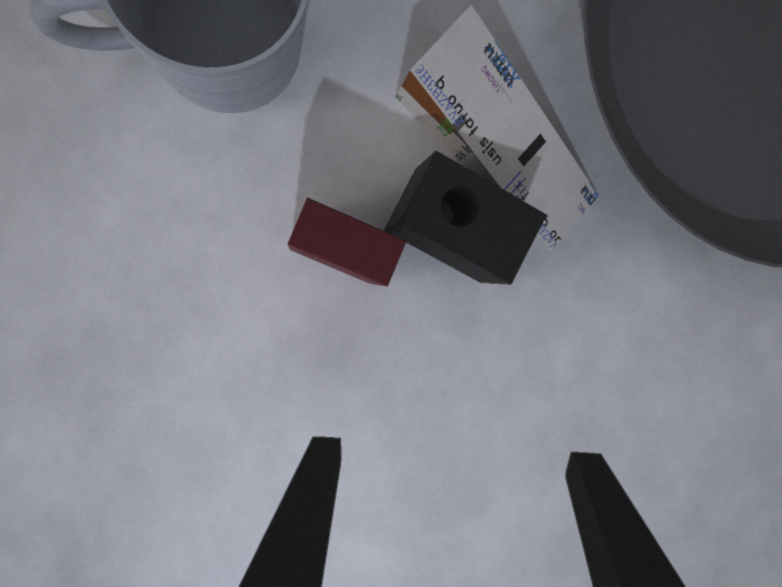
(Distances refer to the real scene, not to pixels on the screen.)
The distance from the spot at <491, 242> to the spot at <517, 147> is 6 cm.
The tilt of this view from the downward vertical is 9 degrees.
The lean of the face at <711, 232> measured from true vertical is 46 degrees.
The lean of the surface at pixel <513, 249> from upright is 90 degrees.
